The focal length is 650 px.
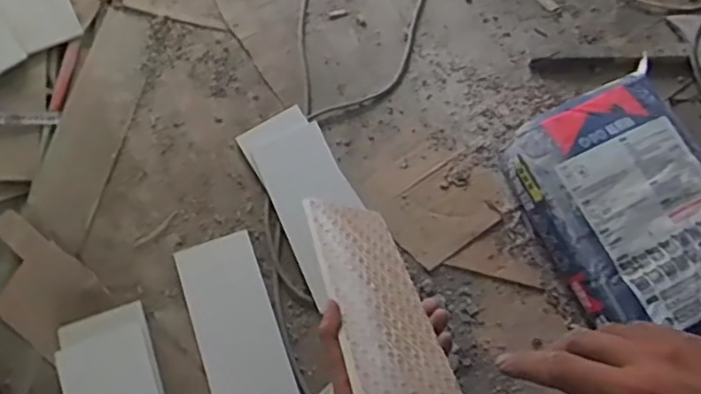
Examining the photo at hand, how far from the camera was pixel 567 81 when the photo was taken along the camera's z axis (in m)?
1.219

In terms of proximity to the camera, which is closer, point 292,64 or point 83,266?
point 83,266

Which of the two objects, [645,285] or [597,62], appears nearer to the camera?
[645,285]

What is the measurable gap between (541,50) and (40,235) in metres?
0.942

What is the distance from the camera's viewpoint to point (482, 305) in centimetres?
106.0

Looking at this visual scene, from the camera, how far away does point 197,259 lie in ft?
3.206

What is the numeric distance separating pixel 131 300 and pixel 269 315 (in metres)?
0.221

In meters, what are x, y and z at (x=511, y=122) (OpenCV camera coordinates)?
(0.292, -0.136, 1.182)

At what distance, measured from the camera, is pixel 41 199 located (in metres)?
1.054

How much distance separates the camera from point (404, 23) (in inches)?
48.85

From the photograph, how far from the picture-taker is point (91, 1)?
119.4 cm

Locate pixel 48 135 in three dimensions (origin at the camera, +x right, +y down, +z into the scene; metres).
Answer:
(-0.520, -0.107, 1.092)

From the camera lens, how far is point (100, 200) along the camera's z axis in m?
1.076

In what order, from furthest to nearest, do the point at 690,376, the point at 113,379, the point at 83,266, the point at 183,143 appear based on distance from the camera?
the point at 183,143, the point at 83,266, the point at 113,379, the point at 690,376

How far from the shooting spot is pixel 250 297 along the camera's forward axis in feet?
3.247

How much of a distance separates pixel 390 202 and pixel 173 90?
43.9cm

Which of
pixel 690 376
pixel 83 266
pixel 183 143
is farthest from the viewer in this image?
pixel 183 143

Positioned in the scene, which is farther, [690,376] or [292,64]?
[292,64]

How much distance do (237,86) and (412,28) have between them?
35.4cm

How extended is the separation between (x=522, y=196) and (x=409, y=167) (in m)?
0.195

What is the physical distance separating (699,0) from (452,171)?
0.662m

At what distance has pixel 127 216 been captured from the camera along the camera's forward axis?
42.27 inches

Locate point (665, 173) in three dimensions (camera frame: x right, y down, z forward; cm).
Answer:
(50.4, -3.9, 105.7)
